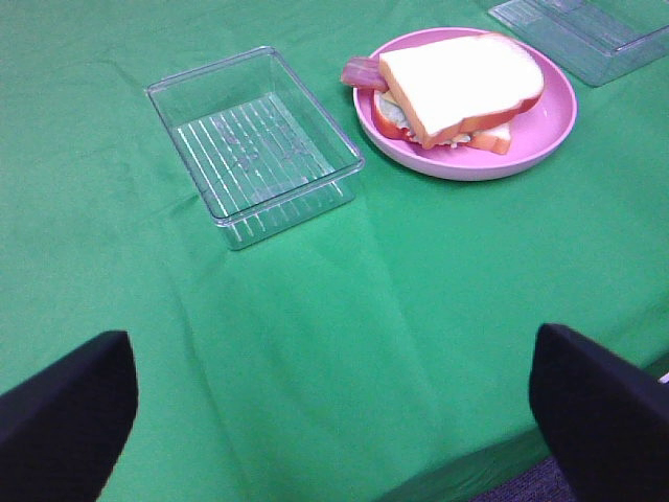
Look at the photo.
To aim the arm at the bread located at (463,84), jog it 0.126 metres right and 0.027 metres up.
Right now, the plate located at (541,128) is 0.447 metres from the gripper tips.
